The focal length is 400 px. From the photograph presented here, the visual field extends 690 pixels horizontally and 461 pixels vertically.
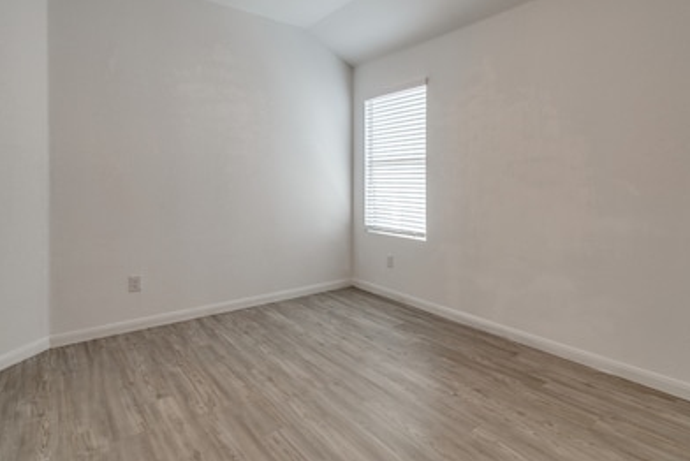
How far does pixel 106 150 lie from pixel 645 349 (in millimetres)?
3835

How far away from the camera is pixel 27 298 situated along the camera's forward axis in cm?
282

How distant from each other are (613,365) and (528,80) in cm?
190

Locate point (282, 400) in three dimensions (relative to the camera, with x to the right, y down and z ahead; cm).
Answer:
(-33, 89, 229)

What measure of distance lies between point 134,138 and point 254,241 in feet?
4.45

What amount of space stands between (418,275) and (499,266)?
0.88m

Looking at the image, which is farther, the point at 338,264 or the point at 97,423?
the point at 338,264

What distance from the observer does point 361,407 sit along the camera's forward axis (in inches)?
87.1

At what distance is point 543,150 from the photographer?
105 inches

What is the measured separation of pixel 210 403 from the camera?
2.27 meters

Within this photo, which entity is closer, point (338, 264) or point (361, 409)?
point (361, 409)

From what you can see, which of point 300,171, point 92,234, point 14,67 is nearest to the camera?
point 14,67

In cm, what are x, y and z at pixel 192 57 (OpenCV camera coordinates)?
(-130, -151, 336)

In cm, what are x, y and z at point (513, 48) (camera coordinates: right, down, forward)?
(123, -134, 277)

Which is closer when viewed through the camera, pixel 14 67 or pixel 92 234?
pixel 14 67

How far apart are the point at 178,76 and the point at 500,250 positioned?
2.97m

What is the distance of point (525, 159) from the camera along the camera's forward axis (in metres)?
2.79

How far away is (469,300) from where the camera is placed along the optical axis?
332 centimetres

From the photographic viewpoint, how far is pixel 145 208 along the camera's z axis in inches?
130

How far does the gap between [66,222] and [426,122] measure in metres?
2.95

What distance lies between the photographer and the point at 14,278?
2.71 meters

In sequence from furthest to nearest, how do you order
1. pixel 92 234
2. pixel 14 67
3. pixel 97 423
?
1. pixel 92 234
2. pixel 14 67
3. pixel 97 423

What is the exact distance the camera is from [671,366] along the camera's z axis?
2.21 m
